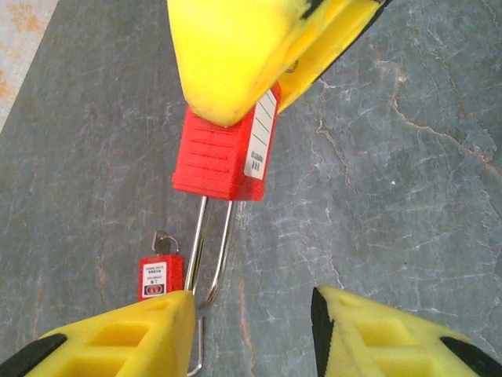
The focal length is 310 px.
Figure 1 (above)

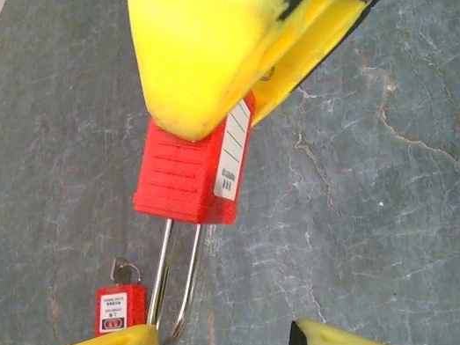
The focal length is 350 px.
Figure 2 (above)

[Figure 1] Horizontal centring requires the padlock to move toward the right.
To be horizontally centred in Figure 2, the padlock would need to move right.
